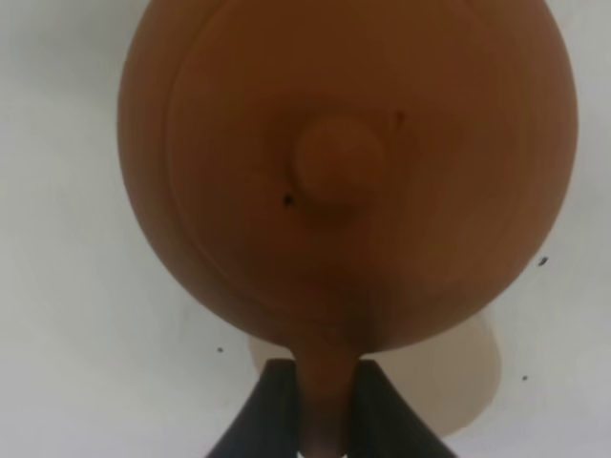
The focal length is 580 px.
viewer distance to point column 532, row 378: 24.4 centimetres
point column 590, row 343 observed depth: 23.5 centimetres
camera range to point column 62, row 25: 19.4 centimetres
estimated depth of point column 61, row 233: 23.3 centimetres
